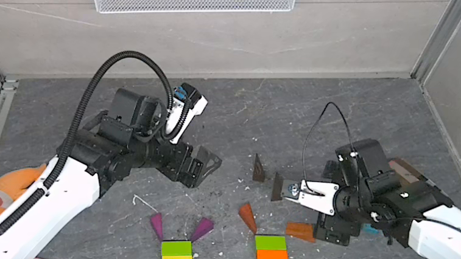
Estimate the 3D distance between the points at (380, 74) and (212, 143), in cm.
55.4
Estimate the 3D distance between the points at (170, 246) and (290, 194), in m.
0.286
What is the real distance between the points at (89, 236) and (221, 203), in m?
0.295
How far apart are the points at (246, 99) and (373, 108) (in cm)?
33.3
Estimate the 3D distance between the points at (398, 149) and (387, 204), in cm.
55.5
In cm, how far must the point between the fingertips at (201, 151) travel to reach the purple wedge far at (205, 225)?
22.0
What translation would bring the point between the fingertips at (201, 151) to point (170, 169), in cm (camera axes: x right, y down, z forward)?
-5.1, 2.2, -8.8
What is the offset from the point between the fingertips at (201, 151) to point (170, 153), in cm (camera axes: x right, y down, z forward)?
-5.2, -0.4, -9.9
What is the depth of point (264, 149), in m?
1.082
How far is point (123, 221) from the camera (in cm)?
96.1
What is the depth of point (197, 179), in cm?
69.6
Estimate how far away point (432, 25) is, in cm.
114.5
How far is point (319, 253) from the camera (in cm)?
91.7
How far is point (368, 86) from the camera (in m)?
1.216
